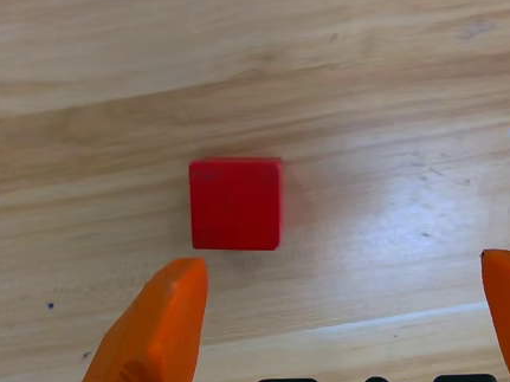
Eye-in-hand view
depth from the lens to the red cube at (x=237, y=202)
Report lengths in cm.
The depth is 20.8 cm.

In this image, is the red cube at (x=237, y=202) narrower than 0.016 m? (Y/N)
N

